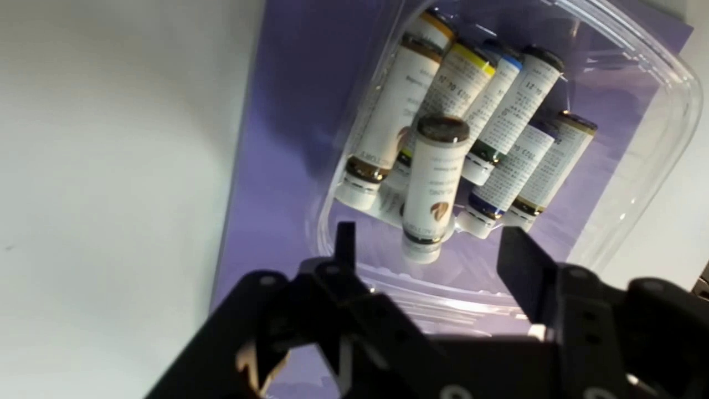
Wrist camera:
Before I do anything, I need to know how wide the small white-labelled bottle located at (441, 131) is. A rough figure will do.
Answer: To fit around the small white-labelled bottle located at (441, 131), the fingers should spread 1 in.
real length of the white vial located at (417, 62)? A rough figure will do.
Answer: Measured end to end, the white vial located at (417, 62) is approximately 3 in.
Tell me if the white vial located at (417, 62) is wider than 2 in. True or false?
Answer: false
